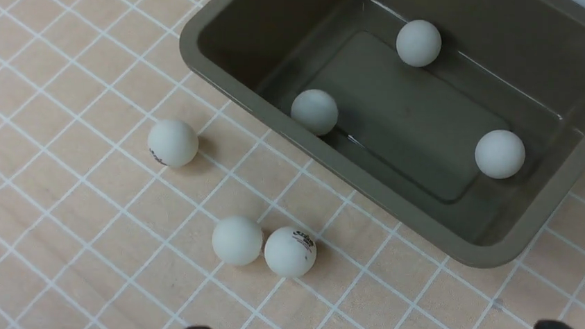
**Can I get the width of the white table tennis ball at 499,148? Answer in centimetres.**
about 4.0 centimetres

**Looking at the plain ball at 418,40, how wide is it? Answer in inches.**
about 1.6 inches

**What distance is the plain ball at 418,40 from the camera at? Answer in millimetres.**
about 552 millimetres

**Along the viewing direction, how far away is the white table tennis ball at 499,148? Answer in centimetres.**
about 51.3 centimetres

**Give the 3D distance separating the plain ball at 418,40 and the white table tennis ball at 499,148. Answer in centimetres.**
about 12.2 centimetres

